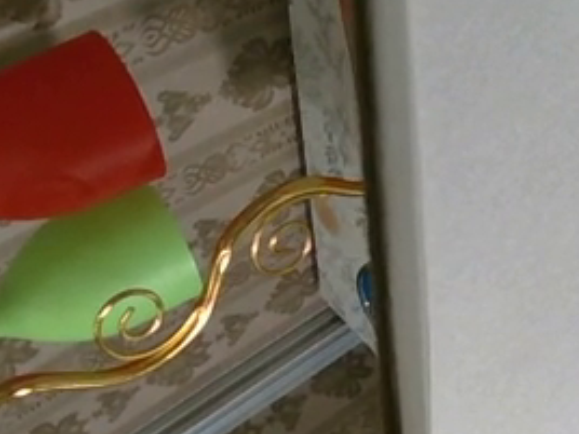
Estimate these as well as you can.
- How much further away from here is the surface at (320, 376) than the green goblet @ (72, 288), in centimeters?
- 44.3 centimetres
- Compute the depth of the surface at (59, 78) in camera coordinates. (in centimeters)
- 42.9 centimetres
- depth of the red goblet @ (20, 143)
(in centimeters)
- 42.0 centimetres
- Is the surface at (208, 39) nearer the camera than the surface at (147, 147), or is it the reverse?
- the surface at (147, 147)
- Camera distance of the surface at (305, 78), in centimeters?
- 66.0 centimetres
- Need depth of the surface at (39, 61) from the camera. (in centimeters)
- 43.7 centimetres
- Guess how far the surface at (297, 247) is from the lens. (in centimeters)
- 83.6 centimetres
